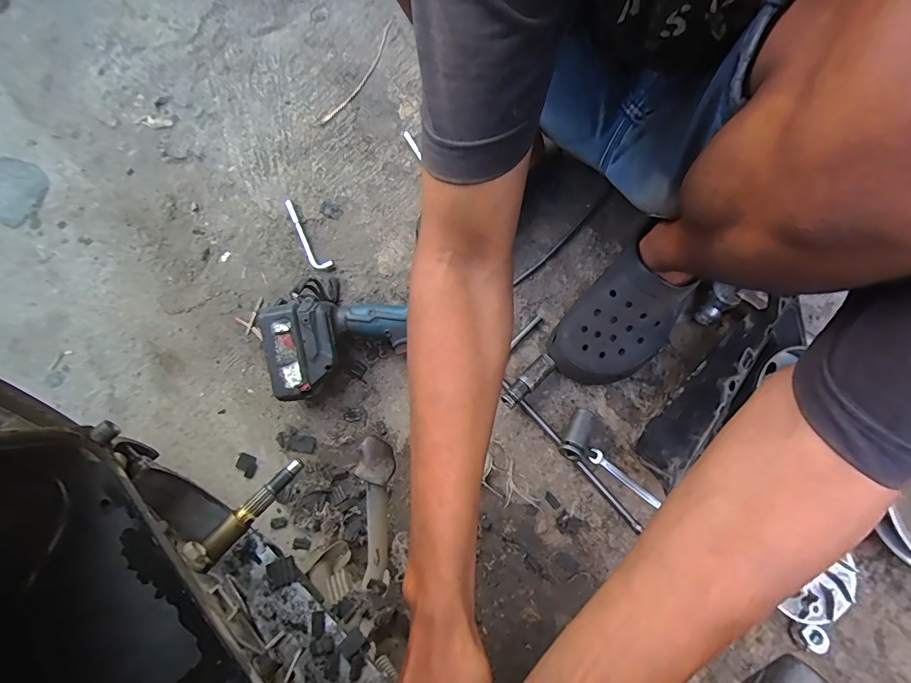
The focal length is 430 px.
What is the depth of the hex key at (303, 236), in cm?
60.5
